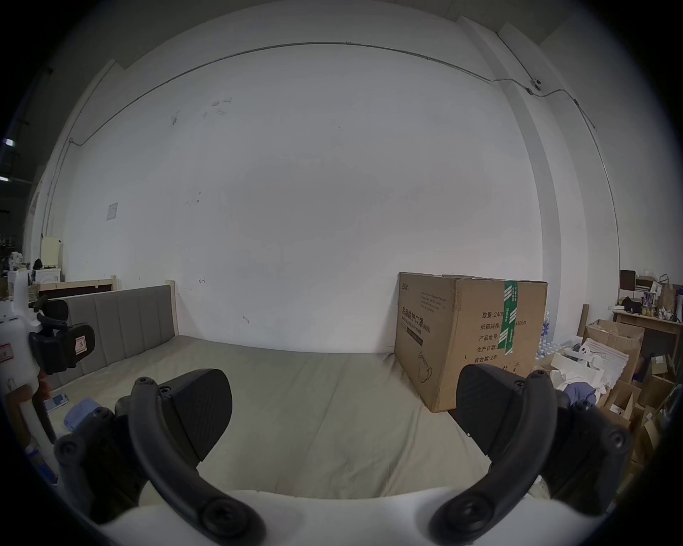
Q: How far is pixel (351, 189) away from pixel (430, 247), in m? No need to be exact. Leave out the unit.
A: 0.60
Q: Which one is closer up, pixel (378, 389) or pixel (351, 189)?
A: pixel (378, 389)
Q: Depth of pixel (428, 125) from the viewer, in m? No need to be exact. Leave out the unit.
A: 1.14
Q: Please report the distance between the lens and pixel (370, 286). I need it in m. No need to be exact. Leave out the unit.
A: 1.17
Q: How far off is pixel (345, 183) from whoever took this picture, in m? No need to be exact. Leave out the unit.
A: 1.15
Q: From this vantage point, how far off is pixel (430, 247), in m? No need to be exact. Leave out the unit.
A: 1.17
